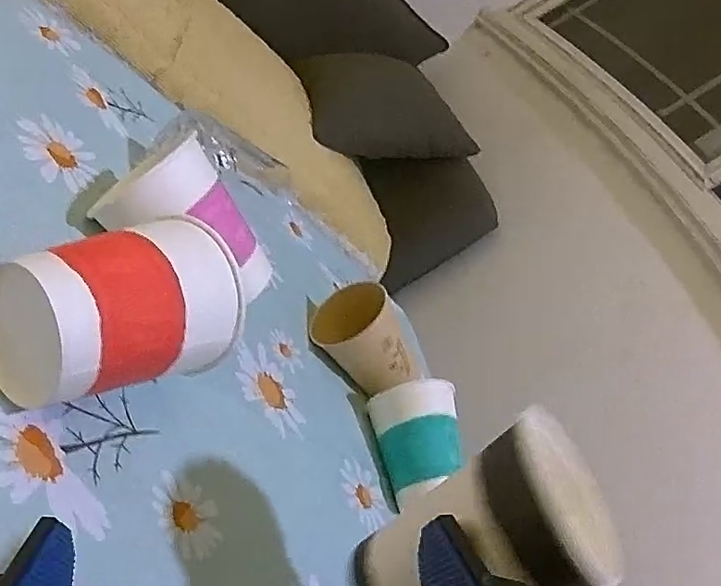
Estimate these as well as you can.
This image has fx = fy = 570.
By what amount is the point at (665, 156) deeper than the point at (682, 364), in cm?
approx. 18.3 centimetres
How far apart, point to point, are the point at (543, 59) and the point at (682, 364), in cm?
approx. 83.5 centimetres
Guess how far the point at (605, 100) is from the lens. Report lengths in cm.
approx. 113.8 centimetres
Quick one: the point at (543, 59) or the point at (284, 340), which is farther out from the camera?
the point at (543, 59)
For the point at (713, 278) and the point at (289, 455), how much farther from the camera is the first, in cm?
approx. 51.4 centimetres
Between the point at (605, 100) and the point at (713, 278), how far is it, in cm?
approx. 48.7 centimetres
